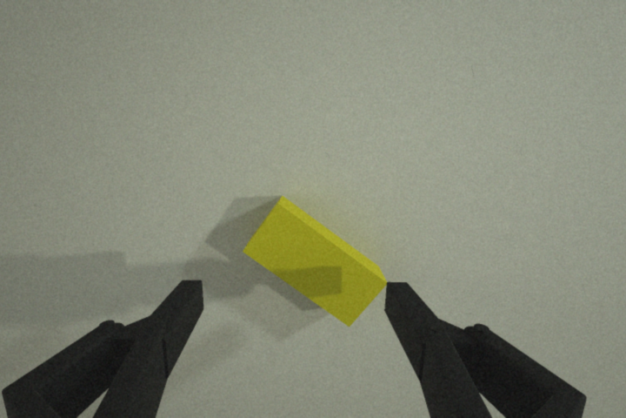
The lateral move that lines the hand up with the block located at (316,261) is 1 cm right.
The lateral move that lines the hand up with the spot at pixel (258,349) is 2 cm left.
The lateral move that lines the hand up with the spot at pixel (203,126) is 5 cm left.
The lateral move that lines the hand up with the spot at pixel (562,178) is 15 cm right.
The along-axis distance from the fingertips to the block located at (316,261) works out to 3 cm.
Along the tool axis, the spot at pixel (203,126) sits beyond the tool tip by 6 cm.
